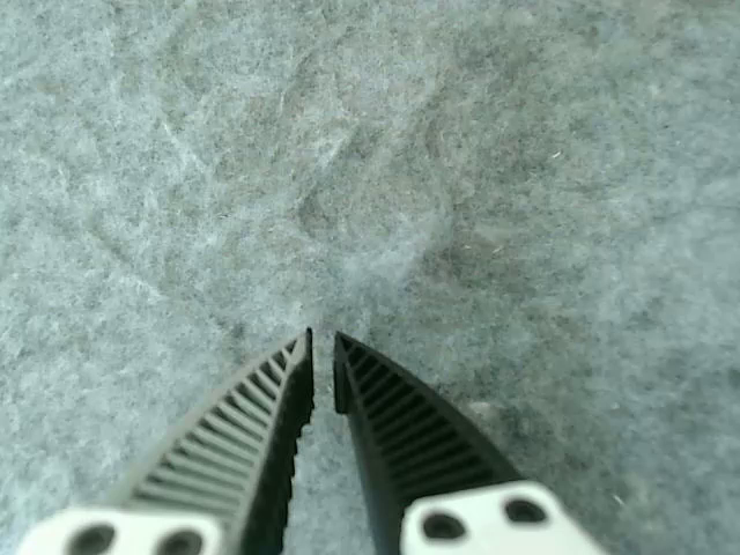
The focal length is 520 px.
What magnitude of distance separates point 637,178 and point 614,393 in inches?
2.31

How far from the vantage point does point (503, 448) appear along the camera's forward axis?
0.13 metres

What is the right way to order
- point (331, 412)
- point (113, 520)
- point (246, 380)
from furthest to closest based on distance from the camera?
1. point (331, 412)
2. point (246, 380)
3. point (113, 520)

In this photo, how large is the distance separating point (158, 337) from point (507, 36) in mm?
136

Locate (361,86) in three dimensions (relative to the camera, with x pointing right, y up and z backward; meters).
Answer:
(-0.002, 0.060, -0.159)

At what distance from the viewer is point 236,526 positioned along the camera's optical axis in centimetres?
7.6

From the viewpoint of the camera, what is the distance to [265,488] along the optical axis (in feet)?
0.28

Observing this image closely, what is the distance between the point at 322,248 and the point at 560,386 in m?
0.07

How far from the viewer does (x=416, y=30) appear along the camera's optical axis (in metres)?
0.16

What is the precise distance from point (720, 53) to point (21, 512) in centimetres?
23.7

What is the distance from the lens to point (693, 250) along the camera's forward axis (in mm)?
137

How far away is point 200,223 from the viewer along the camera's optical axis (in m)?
0.16

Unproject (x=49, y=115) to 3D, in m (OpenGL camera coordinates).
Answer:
(-0.105, 0.055, -0.172)

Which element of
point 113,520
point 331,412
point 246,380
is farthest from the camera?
point 331,412

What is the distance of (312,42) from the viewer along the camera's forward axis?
0.16m

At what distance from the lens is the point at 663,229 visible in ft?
0.46

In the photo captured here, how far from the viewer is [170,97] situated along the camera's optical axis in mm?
167

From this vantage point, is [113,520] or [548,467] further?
[548,467]

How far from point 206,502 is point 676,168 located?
14.1cm

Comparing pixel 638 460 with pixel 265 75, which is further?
pixel 265 75

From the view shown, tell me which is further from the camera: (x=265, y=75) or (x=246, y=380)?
(x=265, y=75)

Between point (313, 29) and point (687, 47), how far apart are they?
110mm

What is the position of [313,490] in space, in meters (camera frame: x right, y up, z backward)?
(-0.014, -0.055, -0.137)
